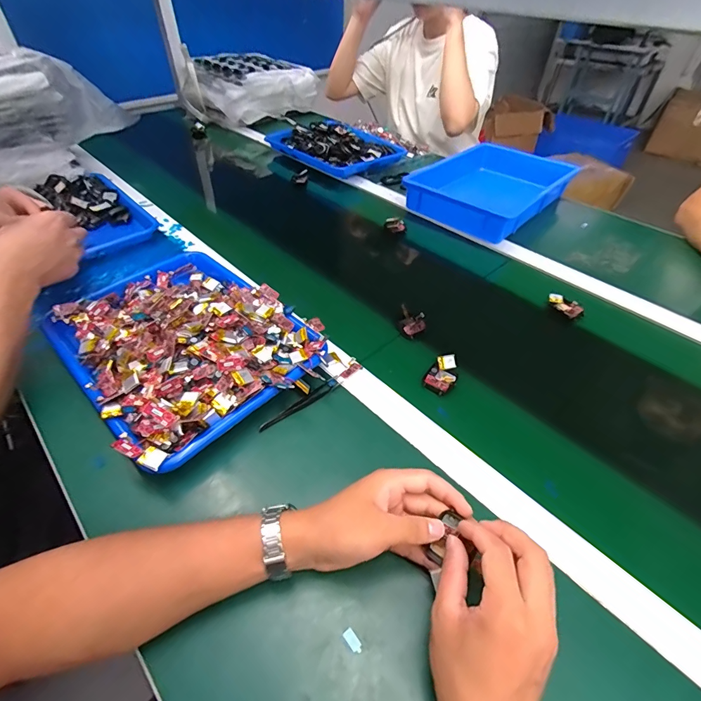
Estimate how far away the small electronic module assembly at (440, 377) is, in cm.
49.7
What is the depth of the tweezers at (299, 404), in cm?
46.8
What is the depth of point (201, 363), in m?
0.472
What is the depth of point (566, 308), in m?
0.594
